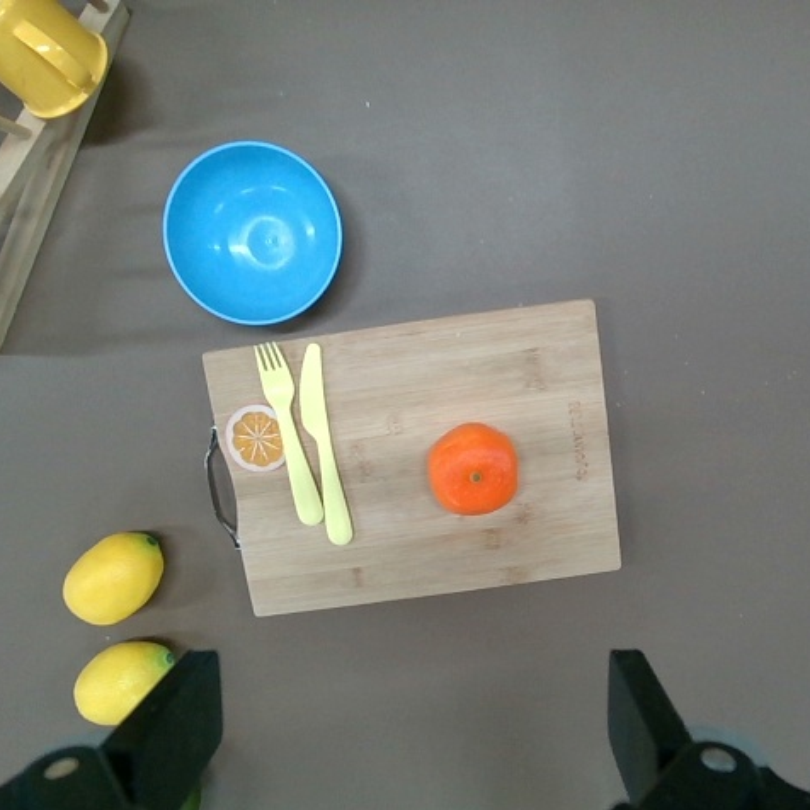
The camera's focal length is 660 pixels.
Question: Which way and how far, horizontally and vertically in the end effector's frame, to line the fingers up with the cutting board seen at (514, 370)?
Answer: Right by 5.7 centimeters / up by 6.6 centimeters.

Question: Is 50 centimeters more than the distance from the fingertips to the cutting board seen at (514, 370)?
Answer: Yep.

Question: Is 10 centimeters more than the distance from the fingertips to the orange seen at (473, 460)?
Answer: Nope.

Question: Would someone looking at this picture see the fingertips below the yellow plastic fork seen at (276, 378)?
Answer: Yep.

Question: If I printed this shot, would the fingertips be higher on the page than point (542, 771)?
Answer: Yep.

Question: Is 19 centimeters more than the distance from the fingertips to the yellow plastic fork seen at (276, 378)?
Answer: Nope.

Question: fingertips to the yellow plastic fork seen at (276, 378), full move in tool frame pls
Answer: Left by 14.0 centimeters / up by 5.9 centimeters / forward by 38.5 centimeters.

